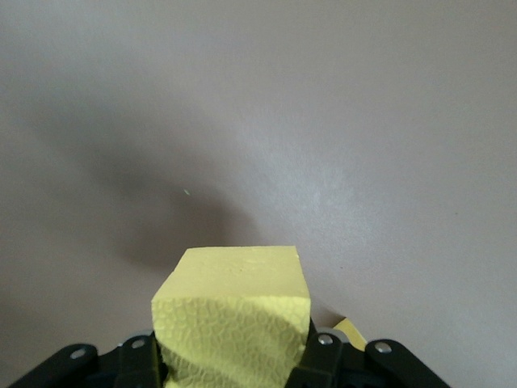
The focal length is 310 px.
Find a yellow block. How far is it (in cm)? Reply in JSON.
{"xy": [232, 307], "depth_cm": 11.1}
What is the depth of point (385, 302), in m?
0.275
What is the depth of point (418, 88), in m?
0.258
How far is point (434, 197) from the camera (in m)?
0.269
